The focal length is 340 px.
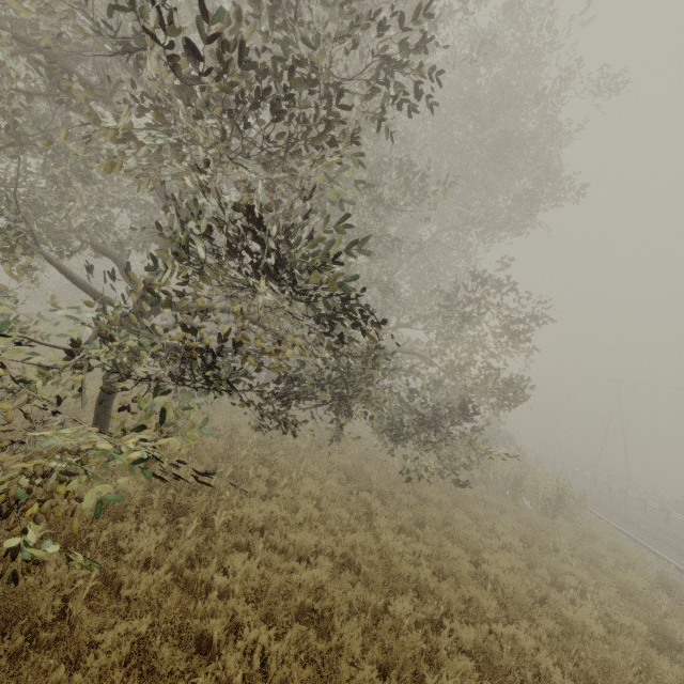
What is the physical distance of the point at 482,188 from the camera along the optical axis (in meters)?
12.6

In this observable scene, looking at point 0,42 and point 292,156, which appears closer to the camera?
point 292,156

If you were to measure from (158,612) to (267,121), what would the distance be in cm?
1179

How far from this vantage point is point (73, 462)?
10.6 ft

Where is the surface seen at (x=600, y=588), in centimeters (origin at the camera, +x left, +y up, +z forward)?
(-699, -667, 927)

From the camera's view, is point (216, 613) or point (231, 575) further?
point (231, 575)

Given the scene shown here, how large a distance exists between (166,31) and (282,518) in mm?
8188

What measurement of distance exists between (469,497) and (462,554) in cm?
579

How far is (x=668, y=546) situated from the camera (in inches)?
622

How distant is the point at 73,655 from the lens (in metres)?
3.54

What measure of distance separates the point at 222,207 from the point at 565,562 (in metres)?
12.8

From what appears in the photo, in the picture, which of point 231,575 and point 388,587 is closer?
point 231,575

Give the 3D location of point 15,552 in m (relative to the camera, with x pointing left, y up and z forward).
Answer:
(2.84, -1.82, 2.97)

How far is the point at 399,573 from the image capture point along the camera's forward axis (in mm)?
6359

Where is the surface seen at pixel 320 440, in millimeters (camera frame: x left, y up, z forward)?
(958, -4322, 14953)

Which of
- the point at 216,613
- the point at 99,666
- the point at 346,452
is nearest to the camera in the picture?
the point at 99,666

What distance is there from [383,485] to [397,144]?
36.6 feet

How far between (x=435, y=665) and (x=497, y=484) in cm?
1417

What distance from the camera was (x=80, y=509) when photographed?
529 centimetres

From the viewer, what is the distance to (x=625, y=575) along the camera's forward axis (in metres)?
9.68

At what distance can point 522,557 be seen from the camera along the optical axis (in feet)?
30.5

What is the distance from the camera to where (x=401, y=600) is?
590 centimetres

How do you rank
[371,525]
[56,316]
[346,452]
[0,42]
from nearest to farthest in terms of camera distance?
1. [0,42]
2. [371,525]
3. [346,452]
4. [56,316]
